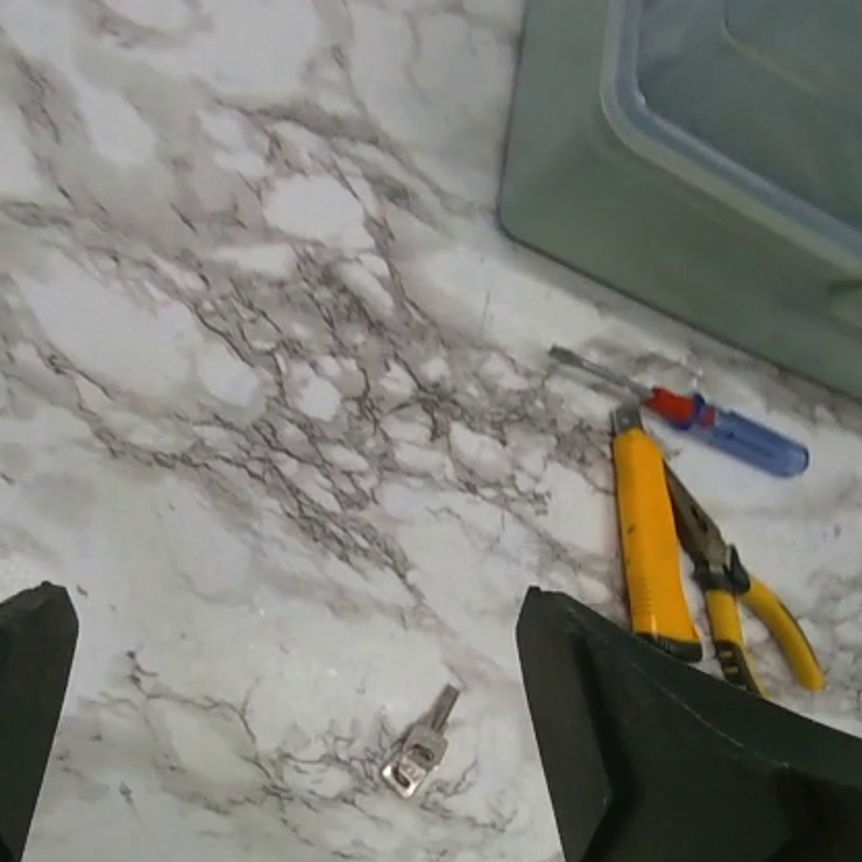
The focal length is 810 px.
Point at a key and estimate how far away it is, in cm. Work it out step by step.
Pixel: (420, 743)
Edge pixels: (392, 786), (460, 695)
Size in pixels = sqrt((460 - 392)^2 + (786 - 695)^2) = 114 px
Actual size: about 5.4 cm
Distance from the camera = focal length * actual size / size in pixels = 810 * 5.4 / 114 = 38.4 cm
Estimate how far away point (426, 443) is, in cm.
40.6
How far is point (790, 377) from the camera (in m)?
0.520
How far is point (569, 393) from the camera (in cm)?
44.7
